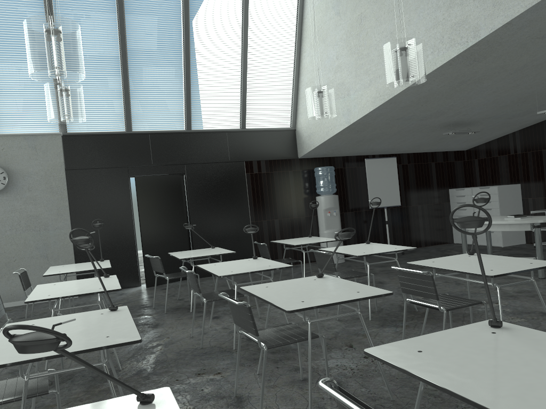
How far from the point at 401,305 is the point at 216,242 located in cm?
396

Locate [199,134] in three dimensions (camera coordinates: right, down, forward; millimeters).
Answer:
(-1272, -1217, 8204)

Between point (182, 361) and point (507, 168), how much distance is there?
7.95m

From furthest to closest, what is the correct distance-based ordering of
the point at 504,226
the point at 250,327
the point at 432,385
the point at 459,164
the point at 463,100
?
the point at 459,164
the point at 463,100
the point at 504,226
the point at 250,327
the point at 432,385

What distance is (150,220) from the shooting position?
303 inches

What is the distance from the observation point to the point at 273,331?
310 centimetres

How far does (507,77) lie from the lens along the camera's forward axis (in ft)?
19.6

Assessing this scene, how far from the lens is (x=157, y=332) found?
191 inches

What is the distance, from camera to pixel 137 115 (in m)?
7.76

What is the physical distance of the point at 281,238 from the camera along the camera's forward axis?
871cm

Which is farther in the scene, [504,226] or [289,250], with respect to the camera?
[289,250]

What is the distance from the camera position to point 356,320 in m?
4.71

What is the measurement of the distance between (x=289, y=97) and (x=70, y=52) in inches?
228

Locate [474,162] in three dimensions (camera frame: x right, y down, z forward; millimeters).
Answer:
(4328, -898, 10141)

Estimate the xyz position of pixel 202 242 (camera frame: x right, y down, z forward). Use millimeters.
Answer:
(-1223, 651, 8189)

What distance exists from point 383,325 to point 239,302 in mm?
2198

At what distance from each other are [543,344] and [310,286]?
5.42ft

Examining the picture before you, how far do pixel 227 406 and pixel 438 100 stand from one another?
16.8 feet

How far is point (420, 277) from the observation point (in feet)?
10.9

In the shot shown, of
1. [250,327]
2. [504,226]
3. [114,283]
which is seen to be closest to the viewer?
[250,327]

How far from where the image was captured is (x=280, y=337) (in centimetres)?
296

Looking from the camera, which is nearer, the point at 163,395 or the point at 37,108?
the point at 163,395

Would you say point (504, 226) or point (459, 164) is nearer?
point (504, 226)
